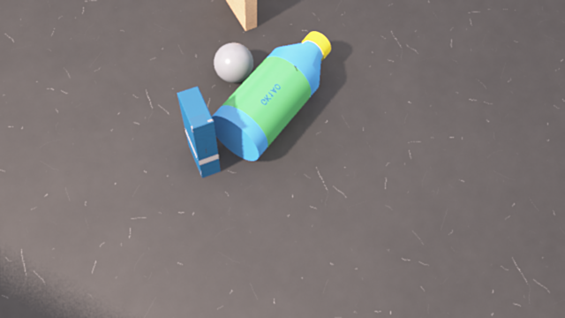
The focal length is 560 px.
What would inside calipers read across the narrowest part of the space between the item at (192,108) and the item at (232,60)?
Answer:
2.7in
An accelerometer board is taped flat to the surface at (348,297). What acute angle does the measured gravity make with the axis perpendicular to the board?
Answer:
0 deg
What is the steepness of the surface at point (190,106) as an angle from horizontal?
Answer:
0 deg
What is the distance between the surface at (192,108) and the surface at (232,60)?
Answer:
4.6in
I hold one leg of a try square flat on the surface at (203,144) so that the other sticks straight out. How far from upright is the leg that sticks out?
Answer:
90 deg
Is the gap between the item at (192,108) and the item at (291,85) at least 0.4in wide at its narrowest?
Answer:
no
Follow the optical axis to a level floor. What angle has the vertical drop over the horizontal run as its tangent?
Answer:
61 deg
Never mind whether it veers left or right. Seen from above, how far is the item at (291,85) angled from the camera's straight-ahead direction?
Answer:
32 deg
